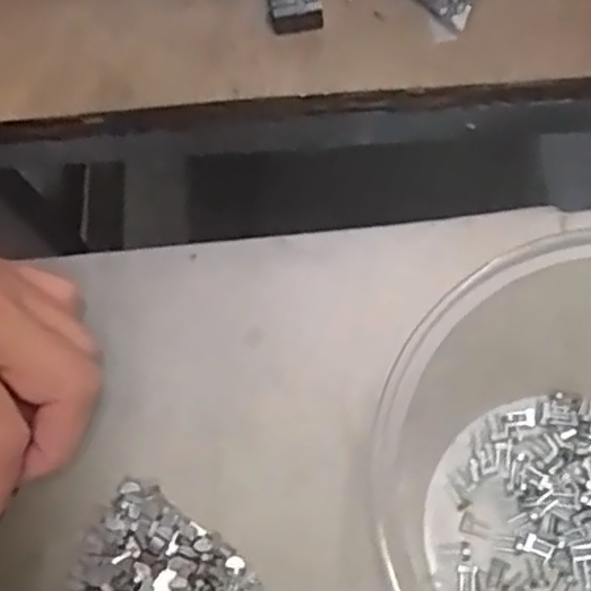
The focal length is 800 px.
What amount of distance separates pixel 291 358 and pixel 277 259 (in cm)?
4.1

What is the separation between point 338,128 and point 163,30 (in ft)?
0.275

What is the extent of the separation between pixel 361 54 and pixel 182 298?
112 mm

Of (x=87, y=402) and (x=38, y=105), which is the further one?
(x=38, y=105)

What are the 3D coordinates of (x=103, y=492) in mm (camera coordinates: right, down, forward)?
(-64, 66, 266)

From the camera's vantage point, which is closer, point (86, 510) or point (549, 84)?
point (86, 510)

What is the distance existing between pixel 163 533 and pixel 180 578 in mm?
16

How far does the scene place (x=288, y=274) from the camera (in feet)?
0.986

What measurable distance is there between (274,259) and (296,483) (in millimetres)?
86

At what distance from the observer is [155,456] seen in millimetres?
272

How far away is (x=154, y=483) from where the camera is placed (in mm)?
268

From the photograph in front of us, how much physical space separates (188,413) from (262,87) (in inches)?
4.70

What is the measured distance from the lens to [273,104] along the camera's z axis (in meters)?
0.303

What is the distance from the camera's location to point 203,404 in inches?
11.02

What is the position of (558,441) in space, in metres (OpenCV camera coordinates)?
(0.092, 0.051, 0.271)

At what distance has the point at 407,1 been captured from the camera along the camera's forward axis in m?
0.310

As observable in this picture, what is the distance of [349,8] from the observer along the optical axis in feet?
1.024

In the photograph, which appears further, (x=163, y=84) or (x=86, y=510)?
(x=163, y=84)

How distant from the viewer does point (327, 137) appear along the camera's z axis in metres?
0.357

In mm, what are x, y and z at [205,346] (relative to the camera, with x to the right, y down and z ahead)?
(-32, 19, 289)

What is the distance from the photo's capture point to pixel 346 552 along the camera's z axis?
0.257m
